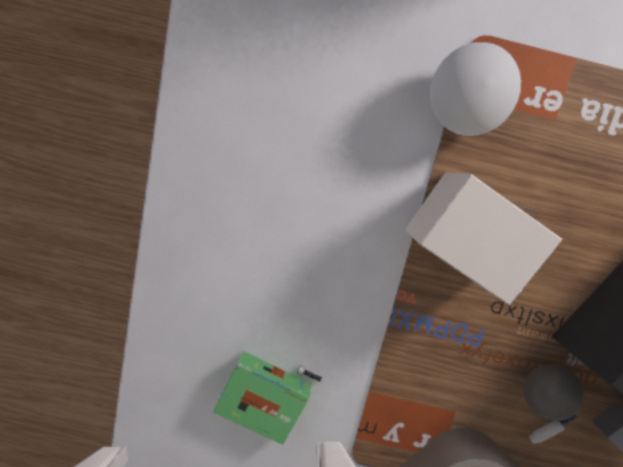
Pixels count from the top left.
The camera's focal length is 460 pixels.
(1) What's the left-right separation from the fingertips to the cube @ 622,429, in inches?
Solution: 10.6in right
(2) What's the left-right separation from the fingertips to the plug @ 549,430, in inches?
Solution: 8.7in right
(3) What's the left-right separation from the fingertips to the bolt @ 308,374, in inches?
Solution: 0.9in right
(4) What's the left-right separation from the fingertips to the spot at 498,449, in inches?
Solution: 7.1in right
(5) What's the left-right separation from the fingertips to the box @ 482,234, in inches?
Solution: 5.2in right
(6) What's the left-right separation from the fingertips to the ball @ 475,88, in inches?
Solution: 5.0in right
